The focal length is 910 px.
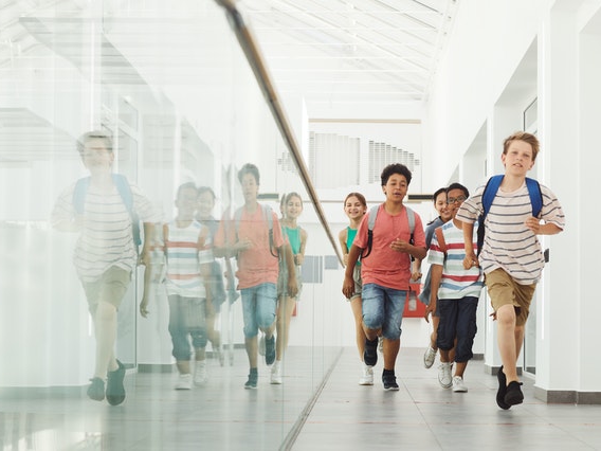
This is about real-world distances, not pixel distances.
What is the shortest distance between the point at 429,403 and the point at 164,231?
4323 millimetres

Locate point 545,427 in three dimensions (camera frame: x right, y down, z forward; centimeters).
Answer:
(120, 99, 446)

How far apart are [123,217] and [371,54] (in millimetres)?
20051

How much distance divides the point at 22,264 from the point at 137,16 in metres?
0.50

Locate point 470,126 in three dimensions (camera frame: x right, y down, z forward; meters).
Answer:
(2.22, -1.29, 11.94)

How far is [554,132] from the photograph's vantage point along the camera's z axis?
19.2 ft

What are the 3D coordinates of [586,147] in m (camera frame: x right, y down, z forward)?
(1.80, -0.49, 5.75)

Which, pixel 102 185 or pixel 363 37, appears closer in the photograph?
pixel 102 185

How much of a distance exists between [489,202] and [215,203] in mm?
3466

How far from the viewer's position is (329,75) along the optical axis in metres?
22.4

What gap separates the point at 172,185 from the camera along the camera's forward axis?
1514 millimetres

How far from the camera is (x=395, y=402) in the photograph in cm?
561

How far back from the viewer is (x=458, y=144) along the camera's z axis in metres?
13.9

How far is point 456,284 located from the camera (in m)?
6.63

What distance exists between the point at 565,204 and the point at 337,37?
14877 mm

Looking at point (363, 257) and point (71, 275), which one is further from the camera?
point (363, 257)

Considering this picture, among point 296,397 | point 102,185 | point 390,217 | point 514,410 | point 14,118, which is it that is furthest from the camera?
point 390,217

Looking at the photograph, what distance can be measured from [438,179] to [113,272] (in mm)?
18248

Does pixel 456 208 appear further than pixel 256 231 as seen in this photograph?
Yes

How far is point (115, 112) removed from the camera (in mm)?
1167

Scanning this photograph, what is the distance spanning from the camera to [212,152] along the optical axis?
185cm

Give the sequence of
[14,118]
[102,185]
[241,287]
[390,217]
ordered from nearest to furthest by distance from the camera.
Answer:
1. [14,118]
2. [102,185]
3. [241,287]
4. [390,217]

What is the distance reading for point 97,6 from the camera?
110 centimetres
